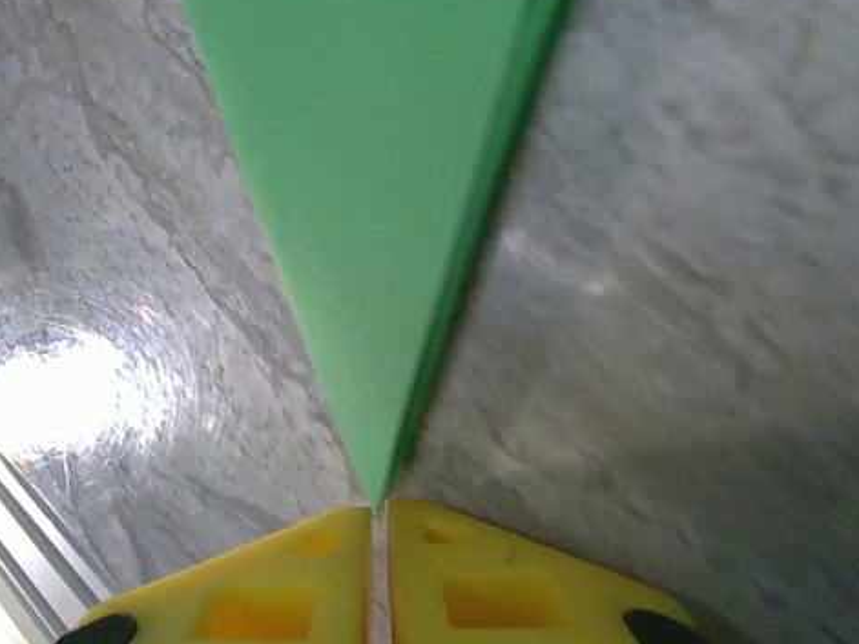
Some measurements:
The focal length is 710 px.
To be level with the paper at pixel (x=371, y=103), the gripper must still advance 1.0 cm.
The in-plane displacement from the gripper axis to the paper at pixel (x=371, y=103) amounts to 0.1 cm to the left and 5.4 cm up.
